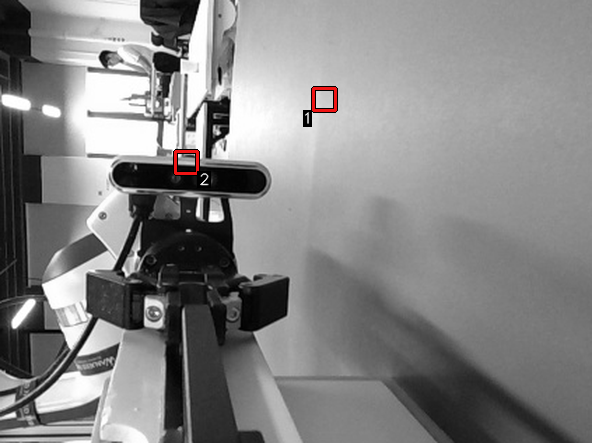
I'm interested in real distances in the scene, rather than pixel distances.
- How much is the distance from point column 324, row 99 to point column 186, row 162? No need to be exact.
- 28 cm
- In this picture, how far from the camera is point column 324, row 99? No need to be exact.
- 60 cm
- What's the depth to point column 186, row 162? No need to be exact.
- 35 cm
